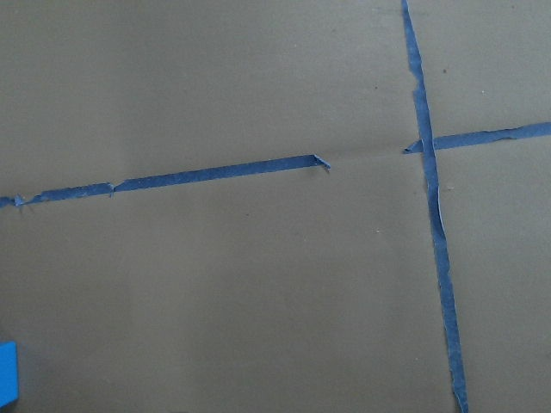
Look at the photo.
**What's the camera's distance to point 225,290? Answer in a sentence.**
Its depth is about 334 mm.

**What distance separates point 20,47 from the camera? Tell me briefly.**
374 mm from the camera.

**What depth does the camera see point 114,380 at? Tell me briefly.**
342 mm from the camera.

**Who's farther from the camera here, point 151,98 or point 479,335? Answer in a sentence.**
Point 151,98 is more distant.

**Distance from point 20,47 to point 151,98? Tell me briefly.**
Just about 144 mm.

**From point 225,290, how far is point 422,250? Answer in a sentence.**
I get 163 mm.

